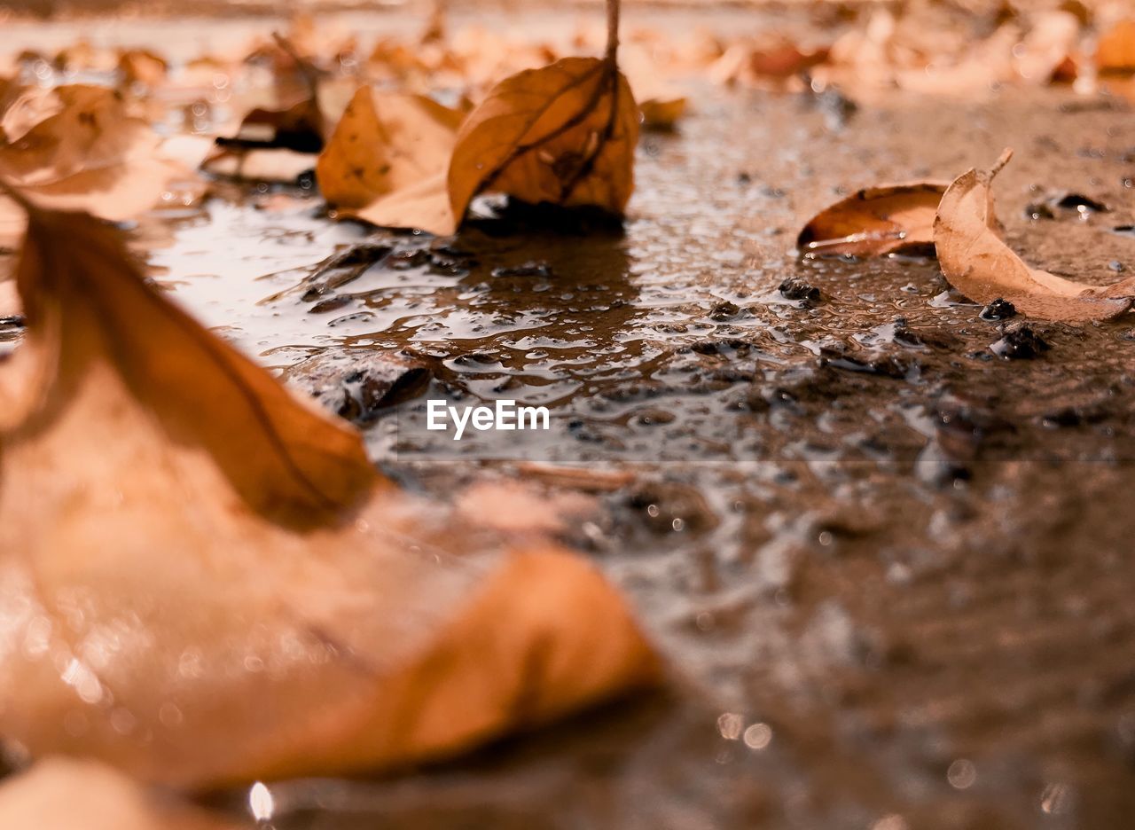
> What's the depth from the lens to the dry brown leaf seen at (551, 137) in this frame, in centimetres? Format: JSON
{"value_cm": 36.9}
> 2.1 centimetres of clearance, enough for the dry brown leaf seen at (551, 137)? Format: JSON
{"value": false}
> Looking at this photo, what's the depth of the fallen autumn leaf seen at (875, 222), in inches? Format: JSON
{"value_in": 14.5}
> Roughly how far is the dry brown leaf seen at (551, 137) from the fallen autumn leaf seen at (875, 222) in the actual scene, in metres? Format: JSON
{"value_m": 0.086}
